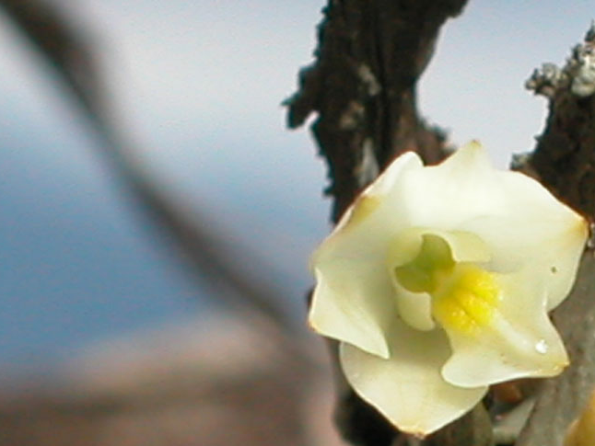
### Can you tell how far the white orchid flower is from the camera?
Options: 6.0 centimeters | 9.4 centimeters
9.4 centimeters

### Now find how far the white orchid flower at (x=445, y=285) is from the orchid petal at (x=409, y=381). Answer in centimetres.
0.5 centimeters.

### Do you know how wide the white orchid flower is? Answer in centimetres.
1.3 centimeters.

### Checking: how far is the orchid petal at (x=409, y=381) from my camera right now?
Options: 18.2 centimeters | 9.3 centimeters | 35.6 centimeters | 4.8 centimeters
9.3 centimeters

